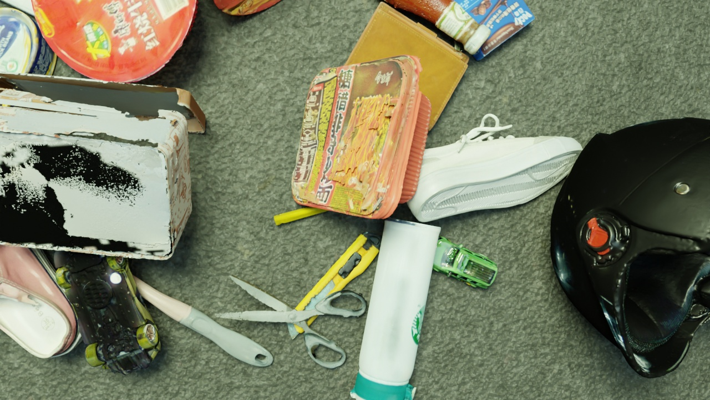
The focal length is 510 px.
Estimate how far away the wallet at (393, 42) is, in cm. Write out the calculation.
Edges: (363, 30), (452, 94)
True size across the view ~ 13.2 cm
Apparent size = sqrt((452 - 363)**2 + (94 - 30)**2) = 110 px
Depth = focal length * true size / apparent size = 510 * 13.2 / 110 = 61.2 cm
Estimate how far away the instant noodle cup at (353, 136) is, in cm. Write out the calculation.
Edges: (367, 62), (367, 218)
True size across the view ~ 16.9 cm
Apparent size = 218 - 62 = 156 px
Depth = focal length * true size / apparent size = 510 * 16.9 / 156 = 55.2 cm
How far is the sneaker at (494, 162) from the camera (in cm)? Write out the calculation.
Edges: (419, 176), (582, 147)
True size across the view ~ 19.8 cm
Apparent size = sqrt((582 - 419)**2 + (176 - 147)**2) = 166 px
Depth = focal length * true size / apparent size = 510 * 19.8 / 166 = 60.8 cm
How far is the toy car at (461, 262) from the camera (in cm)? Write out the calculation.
Edges: (435, 252), (495, 278)
True size across the view ~ 8.0 cm
Apparent size = sqrt((495 - 435)**2 + (278 - 252)**2) = 65 px
Depth = focal length * true size / apparent size = 510 * 8.0 / 65 = 62.8 cm
